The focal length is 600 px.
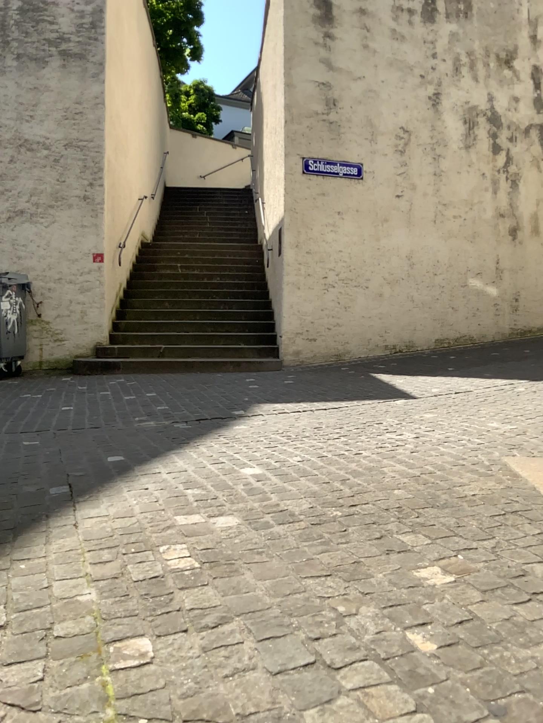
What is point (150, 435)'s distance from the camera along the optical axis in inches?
150

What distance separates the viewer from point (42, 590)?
1.60 meters

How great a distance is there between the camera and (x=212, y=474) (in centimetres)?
273

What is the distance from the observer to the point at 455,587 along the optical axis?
1.63m

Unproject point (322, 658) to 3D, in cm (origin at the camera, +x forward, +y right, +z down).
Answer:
(130, 11, 65)

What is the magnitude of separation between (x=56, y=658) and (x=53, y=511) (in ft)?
3.14

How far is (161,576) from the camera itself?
168cm

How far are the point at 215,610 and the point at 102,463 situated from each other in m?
1.66

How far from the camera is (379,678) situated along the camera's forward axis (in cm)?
124

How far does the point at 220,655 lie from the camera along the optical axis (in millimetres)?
1311

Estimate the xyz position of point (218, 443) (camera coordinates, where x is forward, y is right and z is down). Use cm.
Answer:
(349, -32, 49)

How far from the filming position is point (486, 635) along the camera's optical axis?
55.0 inches

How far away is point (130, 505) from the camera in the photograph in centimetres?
227

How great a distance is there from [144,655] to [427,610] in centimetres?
69

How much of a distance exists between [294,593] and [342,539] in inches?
15.8

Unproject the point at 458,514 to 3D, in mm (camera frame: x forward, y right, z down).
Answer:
(2184, 675, 563)
